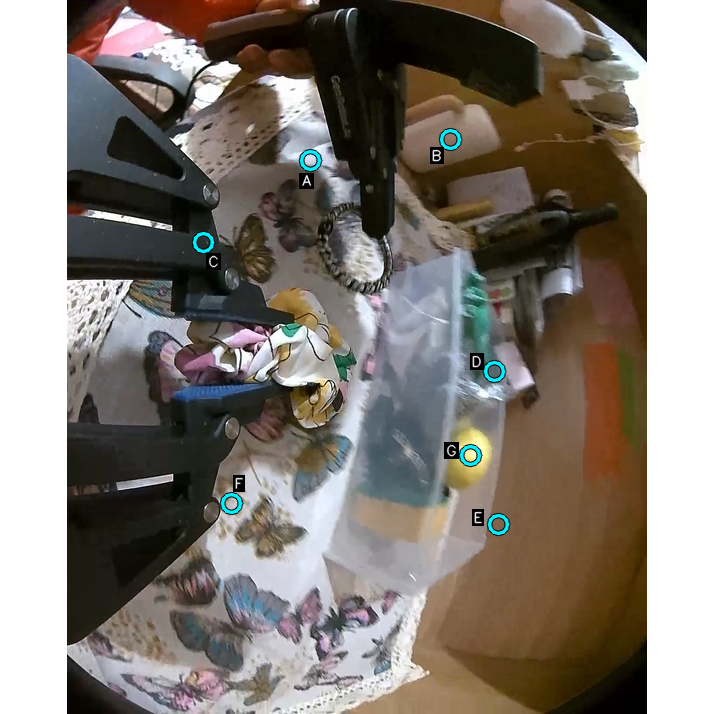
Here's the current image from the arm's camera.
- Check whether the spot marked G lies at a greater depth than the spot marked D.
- no
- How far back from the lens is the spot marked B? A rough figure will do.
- approximately 28 cm
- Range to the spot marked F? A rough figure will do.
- approximately 11 cm
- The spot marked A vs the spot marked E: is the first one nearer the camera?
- yes
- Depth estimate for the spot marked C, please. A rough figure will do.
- approximately 6 cm
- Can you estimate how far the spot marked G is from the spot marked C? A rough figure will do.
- approximately 19 cm
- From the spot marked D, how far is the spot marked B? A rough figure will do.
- approximately 31 cm
